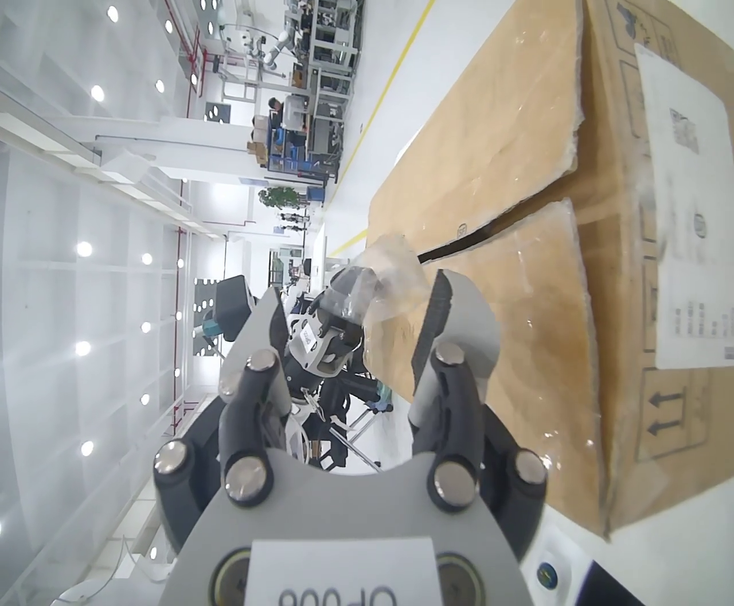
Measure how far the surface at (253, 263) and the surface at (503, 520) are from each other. roughly 7.47 metres
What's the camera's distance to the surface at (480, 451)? roughly 0.06 metres
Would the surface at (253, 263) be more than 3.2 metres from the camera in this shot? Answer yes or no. yes
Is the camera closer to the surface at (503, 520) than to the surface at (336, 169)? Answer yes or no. yes
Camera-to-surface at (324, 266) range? roughly 2.18 metres
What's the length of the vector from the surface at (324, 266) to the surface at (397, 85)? roughly 1.78 metres
